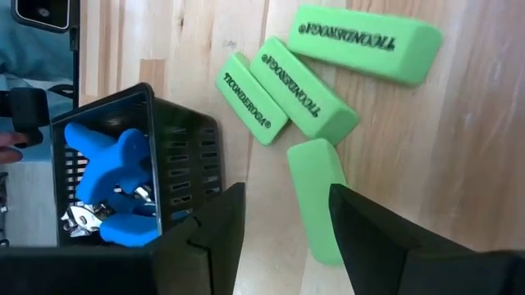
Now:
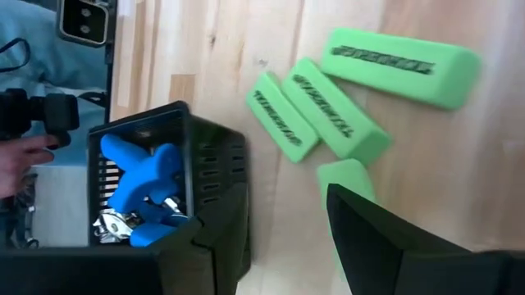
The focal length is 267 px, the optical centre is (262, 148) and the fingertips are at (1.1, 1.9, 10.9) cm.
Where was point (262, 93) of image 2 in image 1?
[231, 76]
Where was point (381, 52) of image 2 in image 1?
[346, 28]
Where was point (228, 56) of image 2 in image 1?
[197, 39]
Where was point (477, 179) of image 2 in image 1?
[439, 153]
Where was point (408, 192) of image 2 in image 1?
[375, 170]
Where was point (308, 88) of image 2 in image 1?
[277, 68]
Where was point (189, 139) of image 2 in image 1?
[154, 122]
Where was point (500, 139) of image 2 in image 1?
[461, 113]
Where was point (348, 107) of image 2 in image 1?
[315, 86]
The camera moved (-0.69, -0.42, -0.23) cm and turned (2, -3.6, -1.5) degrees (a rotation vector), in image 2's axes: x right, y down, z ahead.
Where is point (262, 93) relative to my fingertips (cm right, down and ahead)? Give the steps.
Match in image 1: (231, 76)
Lens distortion: small
With the camera's turn undone = (231, 76) rotated by (-2, 3.6, 1.5) degrees = (250, 86)
Parallax in x = 250 − 262 = -12 px
Pixels from centre = 250 − 262 = -12 px
Depth = (focal length × move right − pixels from centre × move ahead) / parallax = (267 × (-0.69) − (-12) × (-0.23)) / (-12) = (-184.23 − 2.76) / (-12) = -186.99 / (-12) = 15.6 cm
Right of the camera = (x − centre x) × depth / focal length = (262 − 262) × 15.6 / 267 = 0.0 cm
Down from the camera = (y − centre y) × depth / focal length = (93 − 148) × 15.6 / 267 = -3.2 cm
From the fingertips = (right, down, depth) − fingertips = (0.0, -3.2, 15.6) − (1.1, 1.9, 10.9) = (-1.1, -5.1, 4.7) cm
Between the fingers? no
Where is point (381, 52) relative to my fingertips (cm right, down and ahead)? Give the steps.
Match in image 1: (346, 28)
Lens distortion: small
With the camera's turn undone = (346, 28) rotated by (-2, 3.6, 1.5) degrees = (366, 39)
Parallax in x = 366 − 381 = -15 px
Pixels from centre = 366 − 262 = 104 px
Depth = (focal length × move right − pixels from centre × move ahead) / parallax = (267 × (-0.69) − 104 × (-0.23)) / (-15) = (-184.23 − (-23.92)) / (-15) = -160.31 / (-15) = 10.7 cm
Right of the camera = (x − centre x) × depth / focal length = (381 − 262) × 10.7 / 267 = 4.8 cm
Down from the camera = (y − centre y) × depth / focal length = (52 − 148) × 10.7 / 267 = -3.8 cm
From the fingertips = (right, down, depth) − fingertips = (4.8, -3.8, 10.7) − (1.1, 1.9, 10.9) = (3.7, -5.7, -0.2) cm
Between the fingers? no
